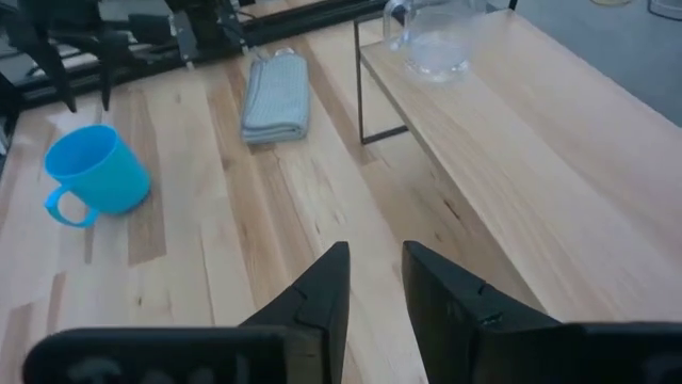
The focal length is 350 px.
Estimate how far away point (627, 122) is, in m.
0.291
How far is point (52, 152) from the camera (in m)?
0.413
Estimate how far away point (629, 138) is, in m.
0.280
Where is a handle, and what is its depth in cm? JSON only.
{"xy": [53, 198], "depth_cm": 38.3}
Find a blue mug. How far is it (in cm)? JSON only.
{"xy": [114, 191], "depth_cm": 42.4}
